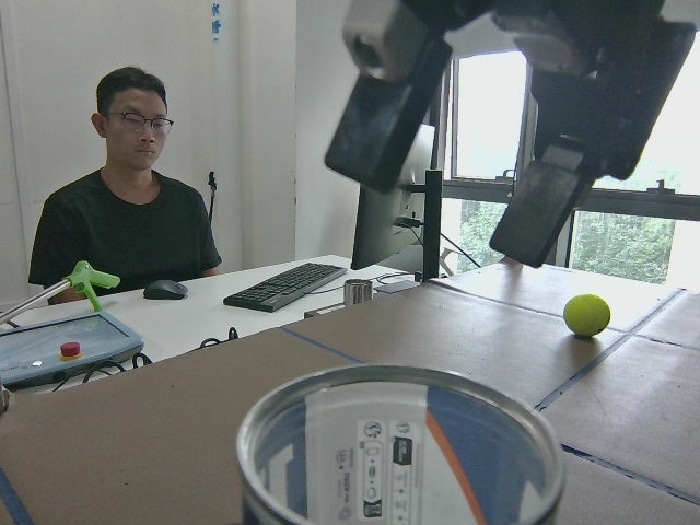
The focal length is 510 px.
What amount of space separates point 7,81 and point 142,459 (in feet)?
7.363

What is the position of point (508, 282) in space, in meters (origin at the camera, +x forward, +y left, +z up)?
(1.124, -0.348, -0.038)

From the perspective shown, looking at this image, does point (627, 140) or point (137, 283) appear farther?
point (137, 283)

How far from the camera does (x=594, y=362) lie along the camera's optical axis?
0.701 m

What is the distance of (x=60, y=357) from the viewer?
0.846m

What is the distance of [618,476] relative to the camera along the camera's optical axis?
450 millimetres

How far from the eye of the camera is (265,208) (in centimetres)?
255.7

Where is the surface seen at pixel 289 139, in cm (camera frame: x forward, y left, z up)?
(238.9, 28.8, 59.2)

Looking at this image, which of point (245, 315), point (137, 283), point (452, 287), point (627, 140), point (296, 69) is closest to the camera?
point (627, 140)

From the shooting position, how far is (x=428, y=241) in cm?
121.2

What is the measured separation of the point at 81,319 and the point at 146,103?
585 millimetres

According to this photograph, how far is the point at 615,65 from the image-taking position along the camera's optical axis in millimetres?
190

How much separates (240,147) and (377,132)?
8.404 feet

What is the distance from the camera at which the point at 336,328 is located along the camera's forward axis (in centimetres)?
80.5

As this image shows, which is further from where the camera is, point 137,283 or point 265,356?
point 137,283

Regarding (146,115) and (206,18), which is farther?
(206,18)

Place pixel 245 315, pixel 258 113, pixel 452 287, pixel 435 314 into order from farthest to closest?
pixel 258 113 > pixel 245 315 > pixel 452 287 > pixel 435 314

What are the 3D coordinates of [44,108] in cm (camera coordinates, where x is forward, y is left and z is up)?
(220.0, 132.9, 68.0)

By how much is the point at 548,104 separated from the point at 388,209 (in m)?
0.927

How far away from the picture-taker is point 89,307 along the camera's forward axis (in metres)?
1.180

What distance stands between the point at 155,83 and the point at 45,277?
57.0 cm

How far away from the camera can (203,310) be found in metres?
1.196

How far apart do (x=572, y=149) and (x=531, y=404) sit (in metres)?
0.429
